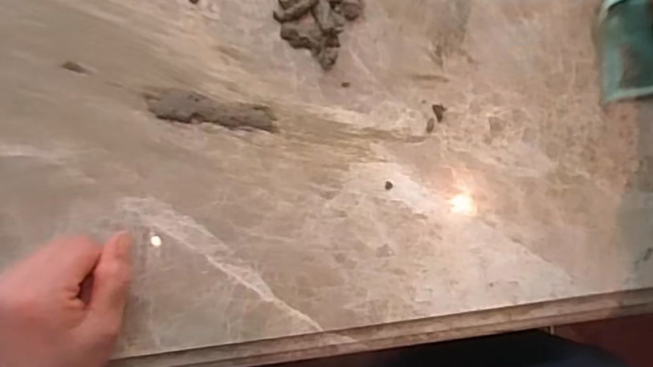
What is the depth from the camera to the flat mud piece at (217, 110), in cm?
40.2
